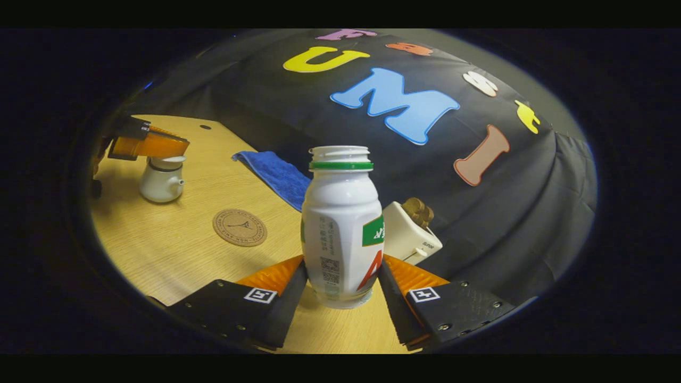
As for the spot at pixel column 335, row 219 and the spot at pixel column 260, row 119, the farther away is the spot at pixel column 260, row 119.
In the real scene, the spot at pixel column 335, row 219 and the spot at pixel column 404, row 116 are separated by 50.6 cm, point to point.
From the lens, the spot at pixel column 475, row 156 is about 39.8 cm away.
